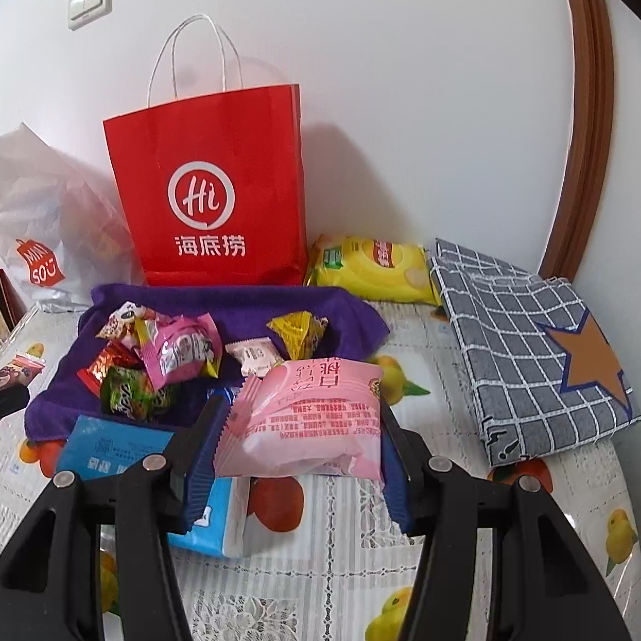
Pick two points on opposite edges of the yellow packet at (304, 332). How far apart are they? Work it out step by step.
True span ≈ 4.5 cm
Opposite edges: (290, 313), (316, 349)
Span in the image = √((316 - 290)² + (349 - 313)²) = 44 px
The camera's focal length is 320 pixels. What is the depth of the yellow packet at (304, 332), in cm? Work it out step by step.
Depth = focal length · true span / span in the image = 320 · 4.5 / 44 = 32.7 cm
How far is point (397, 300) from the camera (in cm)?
41.0
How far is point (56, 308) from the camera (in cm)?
42.4
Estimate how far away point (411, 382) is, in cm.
31.4
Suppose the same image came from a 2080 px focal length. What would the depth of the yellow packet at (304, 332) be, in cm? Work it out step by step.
Depth = focal length · true span / span in the image = 2080 · 4.5 / 44 = 212.7 cm
